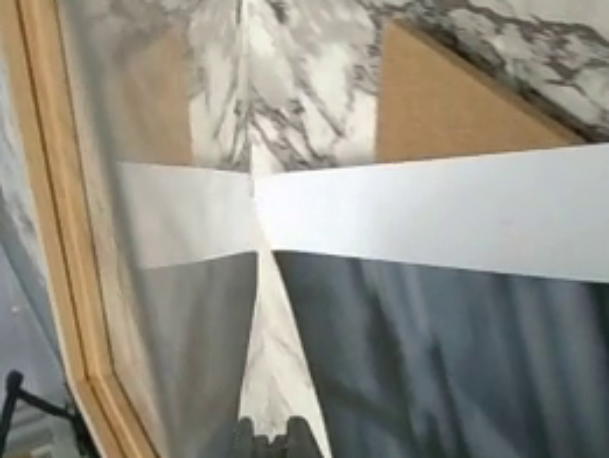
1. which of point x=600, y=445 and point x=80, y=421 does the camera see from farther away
point x=80, y=421
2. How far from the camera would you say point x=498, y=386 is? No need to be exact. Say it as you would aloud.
one hundred thirty-nine millimetres
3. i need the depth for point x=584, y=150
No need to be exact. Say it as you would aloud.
one hundred eight millimetres
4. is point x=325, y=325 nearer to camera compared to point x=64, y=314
yes
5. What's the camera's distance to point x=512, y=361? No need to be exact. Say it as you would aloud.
one hundred thirty-three millimetres
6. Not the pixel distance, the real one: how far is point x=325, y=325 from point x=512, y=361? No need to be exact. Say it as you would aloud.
sixty-six millimetres
